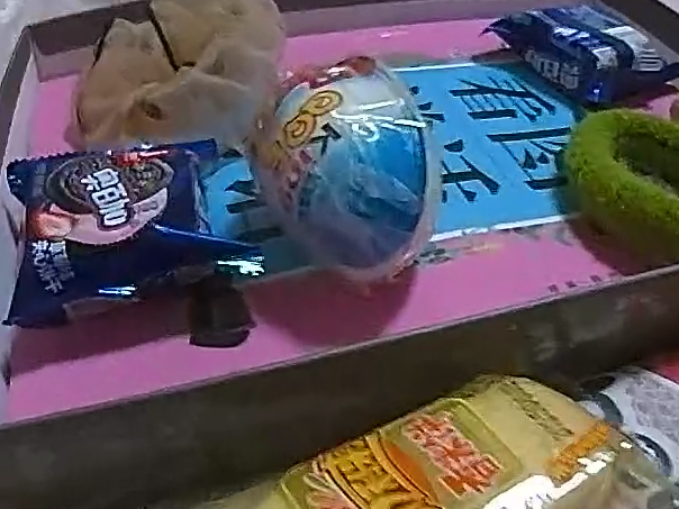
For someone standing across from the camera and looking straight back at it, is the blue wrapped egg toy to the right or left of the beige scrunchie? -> left
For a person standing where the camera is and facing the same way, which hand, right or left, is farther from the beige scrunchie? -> right
